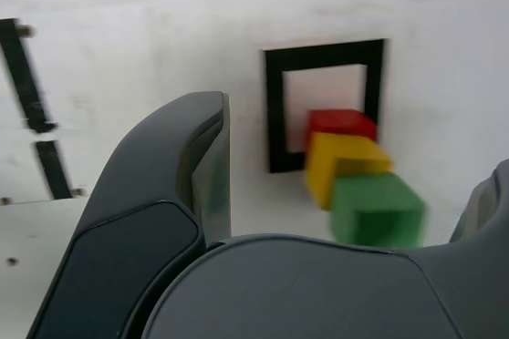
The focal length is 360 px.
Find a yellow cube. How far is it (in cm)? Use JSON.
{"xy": [333, 154], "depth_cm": 22.9}
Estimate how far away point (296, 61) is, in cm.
27.4
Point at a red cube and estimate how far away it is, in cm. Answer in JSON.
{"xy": [337, 121], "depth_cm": 26.8}
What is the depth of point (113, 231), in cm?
7.2
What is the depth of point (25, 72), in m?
0.265
